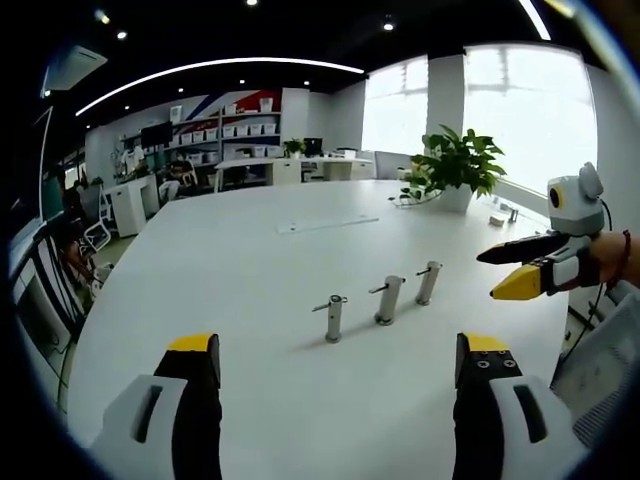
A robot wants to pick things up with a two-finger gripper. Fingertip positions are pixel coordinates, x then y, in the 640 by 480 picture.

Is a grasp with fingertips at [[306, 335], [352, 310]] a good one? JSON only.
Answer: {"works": true}

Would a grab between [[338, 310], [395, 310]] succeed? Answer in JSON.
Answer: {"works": false, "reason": "finger_hits_object"}

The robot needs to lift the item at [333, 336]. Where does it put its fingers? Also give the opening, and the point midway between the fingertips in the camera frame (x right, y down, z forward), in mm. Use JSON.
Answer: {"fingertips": [[302, 318], [358, 321]], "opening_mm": 59, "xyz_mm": [-3, 81, 214]}

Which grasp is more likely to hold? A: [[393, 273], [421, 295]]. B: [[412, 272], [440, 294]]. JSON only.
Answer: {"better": "B", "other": "misses"}

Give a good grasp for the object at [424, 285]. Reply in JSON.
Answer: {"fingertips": [[420, 275], [436, 289]]}

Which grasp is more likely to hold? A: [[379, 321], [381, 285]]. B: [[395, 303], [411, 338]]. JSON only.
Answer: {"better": "A", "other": "finger_hits_object"}

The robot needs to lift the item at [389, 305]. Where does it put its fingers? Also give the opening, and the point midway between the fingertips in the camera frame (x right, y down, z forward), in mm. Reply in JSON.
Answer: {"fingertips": [[378, 286], [396, 316]], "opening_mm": 58, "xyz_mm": [65, 68, 244]}

